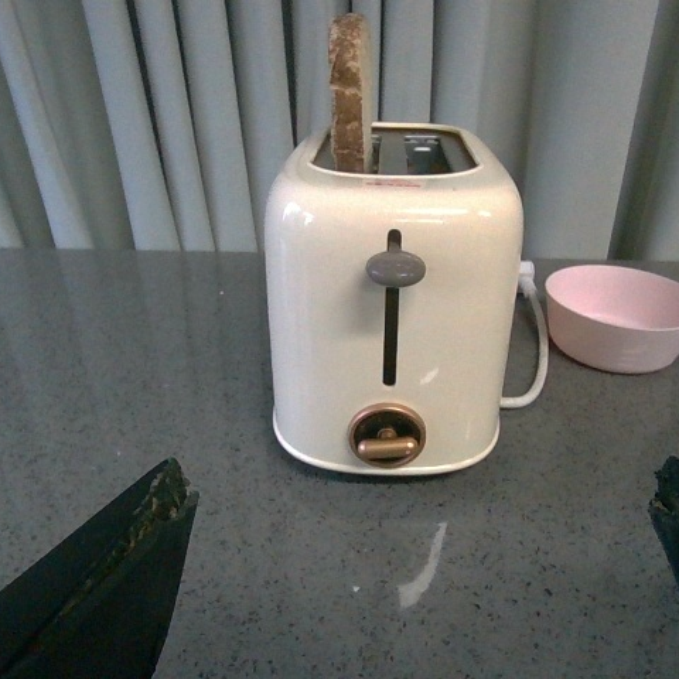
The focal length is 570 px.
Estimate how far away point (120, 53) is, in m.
0.515
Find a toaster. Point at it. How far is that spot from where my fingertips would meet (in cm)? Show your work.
Where the fingertips would meet: pixel (411, 466), depth ≈ 10.2 cm
Toaster: pixel (392, 262), depth ≈ 22.2 cm
Ahead = object depth - fingertip depth = 22.2 - 10.2 = 12.0 cm
Right of the fingertips ≈ 0.3 cm
Down from the fingertips ≈ -5.5 cm
Total distance = √(ahead² + right² + down²) = √(12.0² + 0.3² + (-5.5)²) = 13.2 cm
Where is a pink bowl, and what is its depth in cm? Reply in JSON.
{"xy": [640, 303], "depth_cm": 46.9}
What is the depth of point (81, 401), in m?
0.377
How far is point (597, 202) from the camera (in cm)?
58.7
